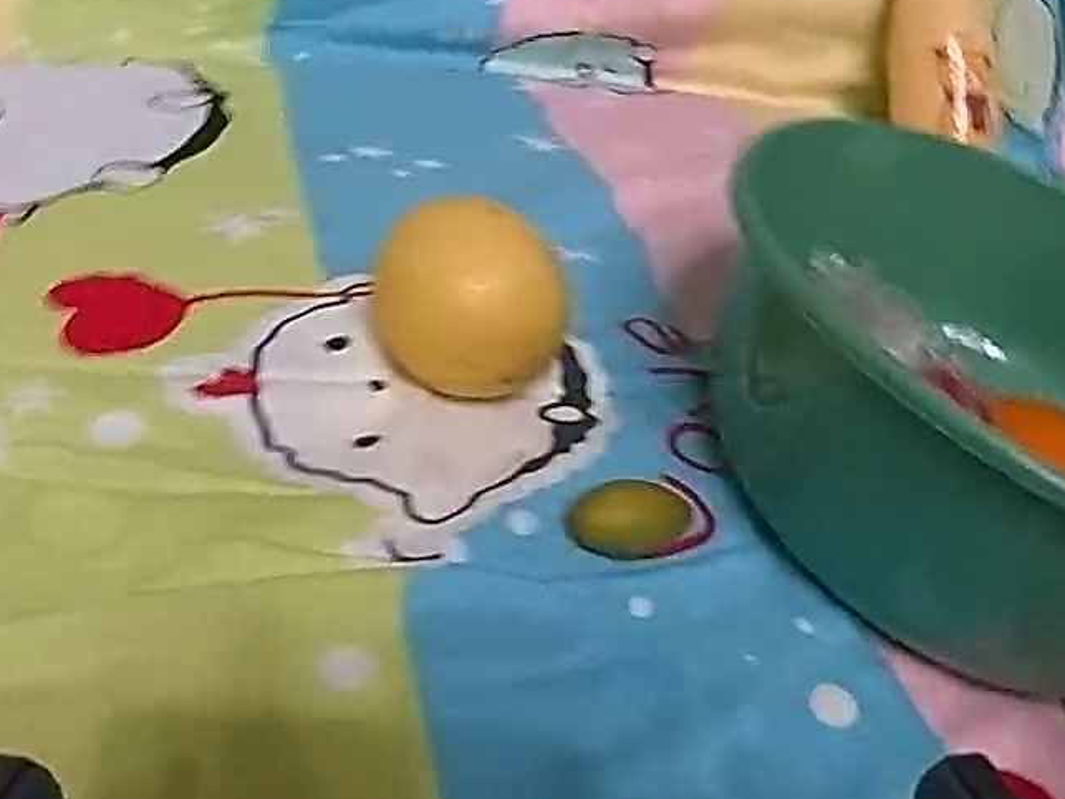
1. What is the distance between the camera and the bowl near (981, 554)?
7.9 in
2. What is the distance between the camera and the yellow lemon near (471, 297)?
10.2 in
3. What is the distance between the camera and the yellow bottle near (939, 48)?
20.4 in
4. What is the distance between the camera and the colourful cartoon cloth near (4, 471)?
8.5 in
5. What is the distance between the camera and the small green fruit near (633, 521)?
9.4 in
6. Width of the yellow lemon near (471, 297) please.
2.1 in
